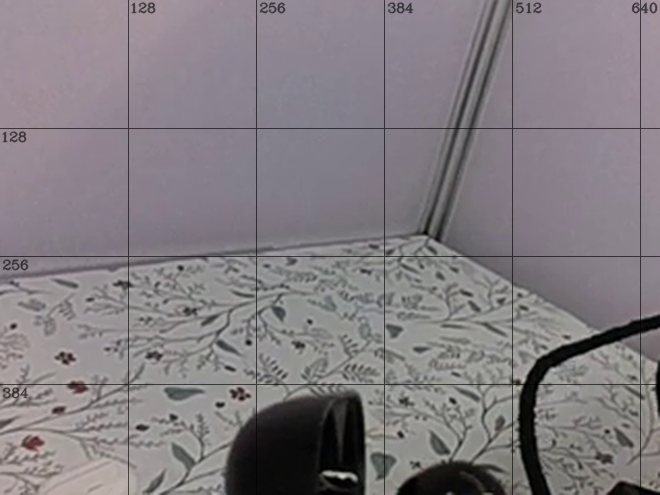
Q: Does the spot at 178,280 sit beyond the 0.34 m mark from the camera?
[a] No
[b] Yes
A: b
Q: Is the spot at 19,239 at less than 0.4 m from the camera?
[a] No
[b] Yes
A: a
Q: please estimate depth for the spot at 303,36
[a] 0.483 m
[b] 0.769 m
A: b
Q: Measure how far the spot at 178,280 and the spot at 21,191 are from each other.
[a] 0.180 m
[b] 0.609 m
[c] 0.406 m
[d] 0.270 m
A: a
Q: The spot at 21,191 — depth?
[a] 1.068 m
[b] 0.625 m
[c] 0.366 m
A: b
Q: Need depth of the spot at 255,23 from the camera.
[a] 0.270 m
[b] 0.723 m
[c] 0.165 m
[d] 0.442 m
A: b
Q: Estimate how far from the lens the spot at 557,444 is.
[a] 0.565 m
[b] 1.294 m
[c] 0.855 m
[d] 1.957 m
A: a
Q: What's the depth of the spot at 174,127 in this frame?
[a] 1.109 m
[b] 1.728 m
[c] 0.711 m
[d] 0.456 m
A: c
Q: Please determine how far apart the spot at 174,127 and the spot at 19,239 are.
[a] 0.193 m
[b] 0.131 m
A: a
